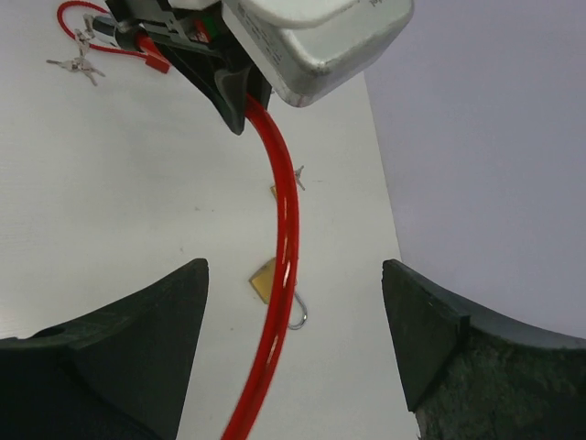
From where this photo was taken, how far away is the spot at pixel (352,372)? Use a full sentence. -> The spot at pixel (352,372) is at a depth of 60.4 cm.
Estimate depth: the spot at pixel (406,126). Use a full sentence. -> From the viewpoint of this photo, the spot at pixel (406,126) is 72.0 cm away.
depth of the spot at pixel (367,276)
Use a full sentence. -> Relative to the camera, the spot at pixel (367,276) sits at a depth of 67.2 cm.
Which is nearer to the camera, would you say: the spot at pixel (197,411) or the spot at pixel (345,414)? Use a full sentence. -> Between the spot at pixel (197,411) and the spot at pixel (345,414), the one that comes first in depth is the spot at pixel (197,411).
Estimate depth: the spot at pixel (352,38). Use a full sentence. -> The spot at pixel (352,38) has a depth from the camera of 8.8 cm.
The spot at pixel (234,293) is how far from the camera? Use a full sentence. -> From the lens, the spot at pixel (234,293) is about 50.5 cm away.
What's the distance between the spot at pixel (345,414) and the spot at pixel (197,411)? Use a full sentence. -> The spot at pixel (345,414) and the spot at pixel (197,411) are 25.5 cm apart.
